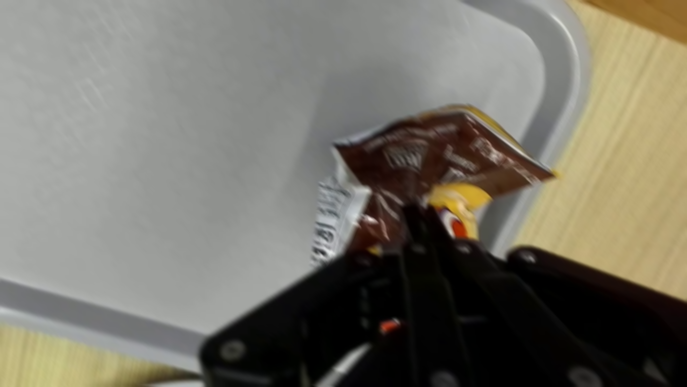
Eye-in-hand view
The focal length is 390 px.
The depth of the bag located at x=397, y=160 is 16cm.
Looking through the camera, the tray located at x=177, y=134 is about 24cm away.
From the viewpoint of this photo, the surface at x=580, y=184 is 27cm away.
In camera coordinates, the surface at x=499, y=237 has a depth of 25cm.
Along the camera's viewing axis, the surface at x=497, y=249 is 26cm out.
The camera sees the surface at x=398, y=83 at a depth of 24cm.
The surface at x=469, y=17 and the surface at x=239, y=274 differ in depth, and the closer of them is the surface at x=469, y=17.
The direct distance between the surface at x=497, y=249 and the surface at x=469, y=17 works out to 15cm.
